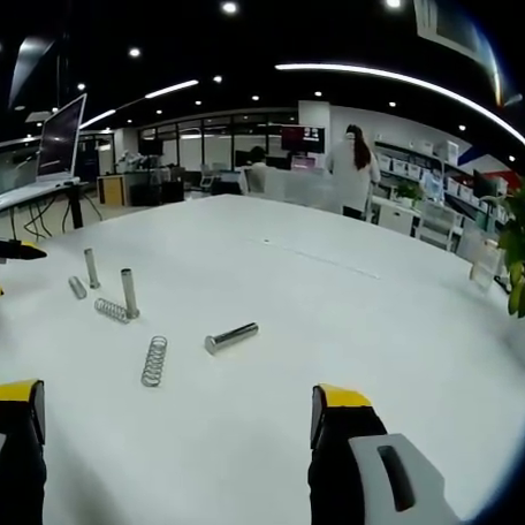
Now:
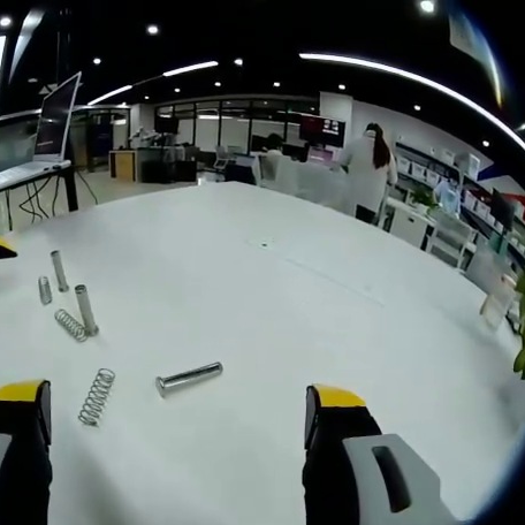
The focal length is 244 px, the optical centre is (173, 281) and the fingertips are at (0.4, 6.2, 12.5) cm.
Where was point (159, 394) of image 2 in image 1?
[209, 352]
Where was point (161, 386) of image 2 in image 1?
[212, 344]
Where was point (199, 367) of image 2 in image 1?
[240, 327]
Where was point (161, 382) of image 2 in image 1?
[212, 340]
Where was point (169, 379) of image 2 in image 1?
[218, 338]
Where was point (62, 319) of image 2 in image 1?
[103, 306]
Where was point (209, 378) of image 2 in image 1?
[249, 336]
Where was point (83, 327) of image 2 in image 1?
[125, 310]
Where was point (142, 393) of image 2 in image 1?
[194, 353]
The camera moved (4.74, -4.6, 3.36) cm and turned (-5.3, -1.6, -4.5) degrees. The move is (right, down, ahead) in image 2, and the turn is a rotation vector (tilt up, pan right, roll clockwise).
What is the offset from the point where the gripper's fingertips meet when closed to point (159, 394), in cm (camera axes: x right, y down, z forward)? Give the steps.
Match in image 1: (209, 352)
Lens distortion: too large to triangulate
Depth by eye ~ 19.0 cm
Right of the camera ~ -1.2 cm
Down from the camera ~ 9.5 cm
From the fingertips = (right, down, depth) - fingertips = (-1.2, 9.5, 19.0) - (0.4, 6.2, 12.5) = (-1.6, 3.3, 6.5) cm
Would closing now pinch that exact spot? no
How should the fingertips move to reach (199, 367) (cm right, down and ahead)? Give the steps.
Match in image 1: (240, 327)
Lens distortion: small
Without the rotation = (240, 327) rotated by (5.3, 1.6, 4.5) degrees = (243, 310)
Parallax in y = 310 - 367 = -57 px
Pixels from centre = 310 - 281 = 29 px
Depth = (focal length * move down - pixels from centre * move ahead) / parallax = (244 * (-4.6) - 29 * 3.36) / (-57) = (-1122.4 - 97.44) / (-57) = -1219.84 / (-57) = 21.4 cm
Right of the camera ~ 2.4 cm
Down from the camera ~ 8.0 cm
From the fingertips = (right, down, depth) - fingertips = (2.4, 8.0, 21.4) - (0.4, 6.2, 12.5) = (2.0, 1.8, 8.9) cm
Would closing now pinch that exact spot? no
